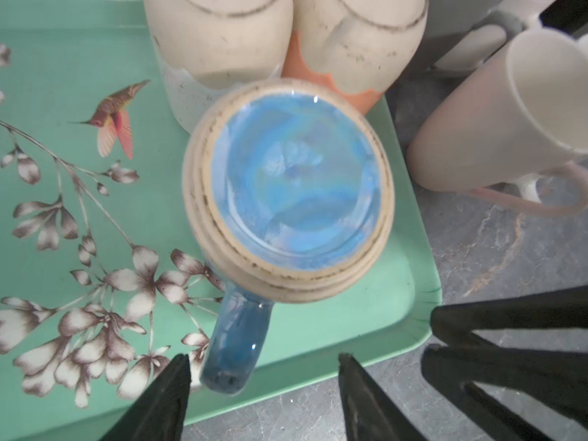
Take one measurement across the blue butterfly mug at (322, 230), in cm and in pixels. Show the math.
True size ≈ 7.1 cm
Edges: (198, 242), (392, 224)
Size in pixels = √((392 − 198)² + (242 − 224)²) = 195 px
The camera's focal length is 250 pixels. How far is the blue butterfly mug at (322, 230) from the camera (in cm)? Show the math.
Distance from the camera = focal length × true size ÷ size in pixels = 250 × 7.1 ÷ 195 = 9.1 cm
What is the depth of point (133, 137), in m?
0.198
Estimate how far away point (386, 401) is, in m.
0.069
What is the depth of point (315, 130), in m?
0.094
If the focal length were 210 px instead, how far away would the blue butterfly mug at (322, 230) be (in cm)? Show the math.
Distance from the camera = focal length × true size ÷ size in pixels = 210 × 7.1 ÷ 195 = 7.6 cm
